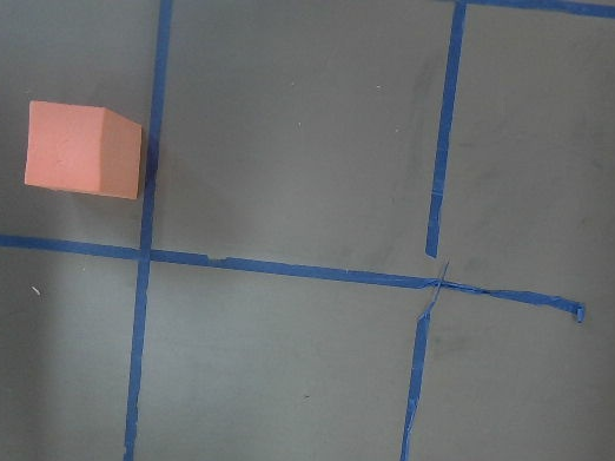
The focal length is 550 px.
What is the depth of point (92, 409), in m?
0.483
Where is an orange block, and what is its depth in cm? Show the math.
Pixel: (83, 147)
Endpoints: (79, 191), (88, 106)
Span in pixels = √((88 - 79)² + (191 - 106)²) = 85 px
True span ≈ 6.2 cm
Distance = focal length · true span / span in pixels = 550 · 6.2 / 85 = 40.1 cm
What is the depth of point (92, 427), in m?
0.485
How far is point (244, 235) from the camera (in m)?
0.467
